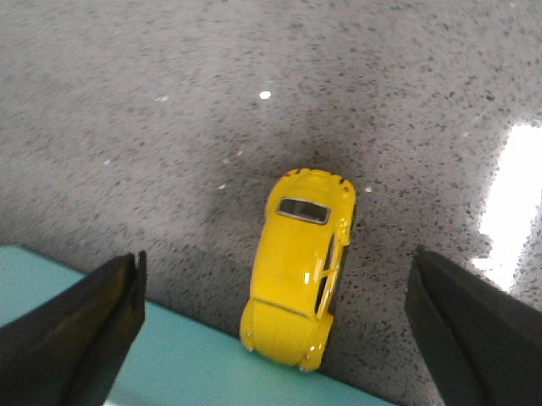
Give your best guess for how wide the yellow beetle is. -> 1.6 in.
